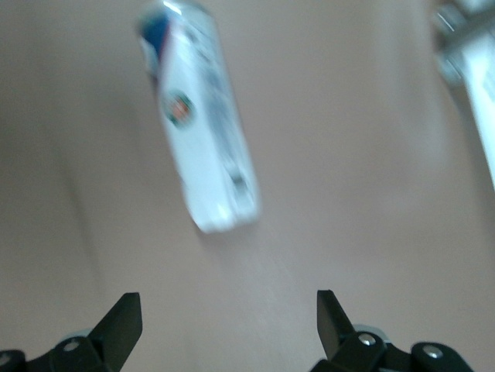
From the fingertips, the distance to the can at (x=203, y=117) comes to 183 mm.
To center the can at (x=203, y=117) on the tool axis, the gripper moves 33 mm left and 112 mm up.
